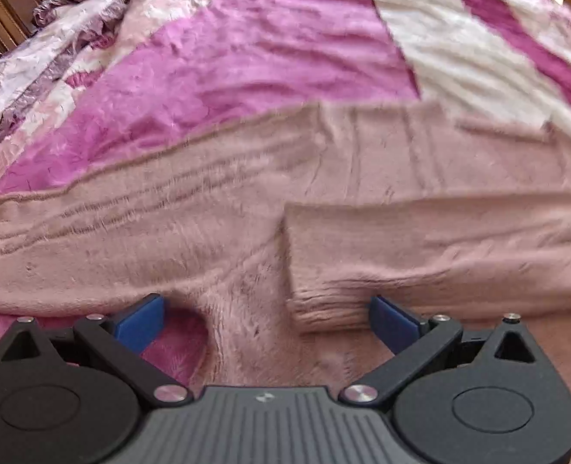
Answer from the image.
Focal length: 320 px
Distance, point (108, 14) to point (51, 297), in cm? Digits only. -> 78.1
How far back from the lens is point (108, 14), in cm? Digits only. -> 57.8
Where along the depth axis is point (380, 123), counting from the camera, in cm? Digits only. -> 25.8
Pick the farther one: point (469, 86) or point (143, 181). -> point (469, 86)
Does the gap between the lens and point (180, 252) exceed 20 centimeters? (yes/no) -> No
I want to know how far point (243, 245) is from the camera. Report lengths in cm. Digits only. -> 17.7
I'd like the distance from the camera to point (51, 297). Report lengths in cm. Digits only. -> 15.3
